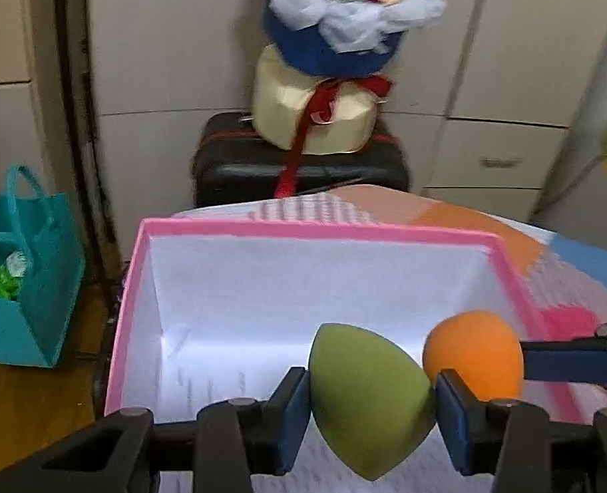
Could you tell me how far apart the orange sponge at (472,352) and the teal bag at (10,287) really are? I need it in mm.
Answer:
About 851 mm
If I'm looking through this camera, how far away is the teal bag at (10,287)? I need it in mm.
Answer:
About 779 mm
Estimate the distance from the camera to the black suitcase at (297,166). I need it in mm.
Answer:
About 745 mm
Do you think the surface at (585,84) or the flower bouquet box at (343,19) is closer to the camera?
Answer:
The flower bouquet box at (343,19)
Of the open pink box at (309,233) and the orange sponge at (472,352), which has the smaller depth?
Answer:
The orange sponge
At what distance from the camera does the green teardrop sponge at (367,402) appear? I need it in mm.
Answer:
About 134 mm
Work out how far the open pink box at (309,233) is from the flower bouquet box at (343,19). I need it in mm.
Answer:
About 384 mm
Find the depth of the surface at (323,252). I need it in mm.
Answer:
About 280 mm
